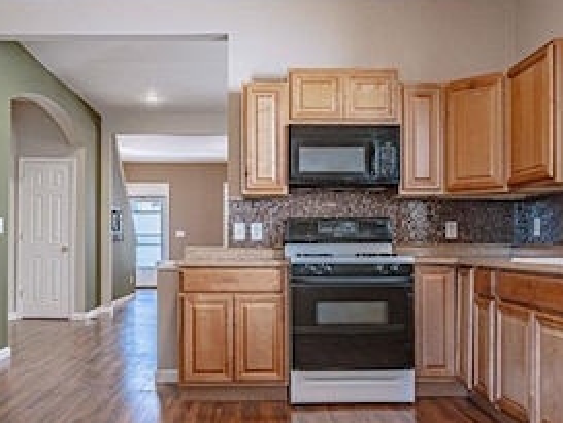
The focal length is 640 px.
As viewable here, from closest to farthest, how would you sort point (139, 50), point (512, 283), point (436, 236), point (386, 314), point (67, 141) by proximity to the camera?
point (512, 283)
point (386, 314)
point (436, 236)
point (139, 50)
point (67, 141)

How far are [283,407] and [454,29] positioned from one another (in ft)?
9.18

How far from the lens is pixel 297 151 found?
4095 mm

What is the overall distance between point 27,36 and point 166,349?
2370 mm

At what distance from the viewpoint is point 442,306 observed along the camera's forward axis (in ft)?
13.1

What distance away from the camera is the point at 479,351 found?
12.0 ft

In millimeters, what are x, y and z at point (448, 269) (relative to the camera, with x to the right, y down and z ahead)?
(1025, 368, 4023)

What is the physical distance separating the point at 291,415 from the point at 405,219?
164 centimetres

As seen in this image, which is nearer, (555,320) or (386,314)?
(555,320)

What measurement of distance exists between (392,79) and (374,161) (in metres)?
0.54

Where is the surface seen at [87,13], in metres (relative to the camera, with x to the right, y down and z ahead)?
(-1.34, -1.35, 4.39)

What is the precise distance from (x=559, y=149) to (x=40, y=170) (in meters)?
6.00

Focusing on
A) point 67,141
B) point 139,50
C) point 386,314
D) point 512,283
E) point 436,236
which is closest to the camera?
point 512,283

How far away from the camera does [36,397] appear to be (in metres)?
3.78

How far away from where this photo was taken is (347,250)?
4.31m

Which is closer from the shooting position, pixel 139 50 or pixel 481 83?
pixel 481 83

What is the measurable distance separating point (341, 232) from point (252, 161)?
769 millimetres

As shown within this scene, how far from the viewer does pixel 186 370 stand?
3813mm

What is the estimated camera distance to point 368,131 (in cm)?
413

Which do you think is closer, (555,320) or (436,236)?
(555,320)

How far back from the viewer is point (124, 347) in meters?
5.65

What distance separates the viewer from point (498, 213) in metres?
4.53

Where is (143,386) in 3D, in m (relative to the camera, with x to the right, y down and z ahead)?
(-0.93, 1.17, 4.13)
